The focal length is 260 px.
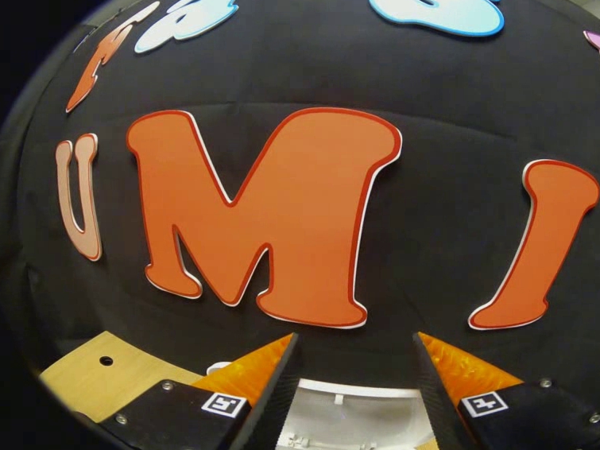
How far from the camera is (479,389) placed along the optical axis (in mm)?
61

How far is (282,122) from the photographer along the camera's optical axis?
0.760 feet

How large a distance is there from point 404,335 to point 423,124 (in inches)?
11.42

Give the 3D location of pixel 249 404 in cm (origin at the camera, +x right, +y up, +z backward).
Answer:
(-2.4, -7.5, -7.2)

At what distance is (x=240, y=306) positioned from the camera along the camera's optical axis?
0.315 m

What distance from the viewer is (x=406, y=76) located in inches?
7.63

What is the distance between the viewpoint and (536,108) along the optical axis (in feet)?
0.534

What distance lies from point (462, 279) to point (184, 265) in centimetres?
35.0

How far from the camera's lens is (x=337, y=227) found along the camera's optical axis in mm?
253

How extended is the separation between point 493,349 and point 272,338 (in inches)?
13.44

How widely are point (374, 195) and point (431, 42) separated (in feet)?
0.669

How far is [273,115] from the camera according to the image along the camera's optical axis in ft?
0.765

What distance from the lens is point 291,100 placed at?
0.739 ft

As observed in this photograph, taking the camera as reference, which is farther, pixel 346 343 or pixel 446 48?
pixel 346 343

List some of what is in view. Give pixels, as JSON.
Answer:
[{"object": "raised lid", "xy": [346, 413]}]

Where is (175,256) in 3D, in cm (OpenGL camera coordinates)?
(-17.0, -4.6, -31.2)

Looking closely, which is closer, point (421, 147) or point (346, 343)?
point (421, 147)
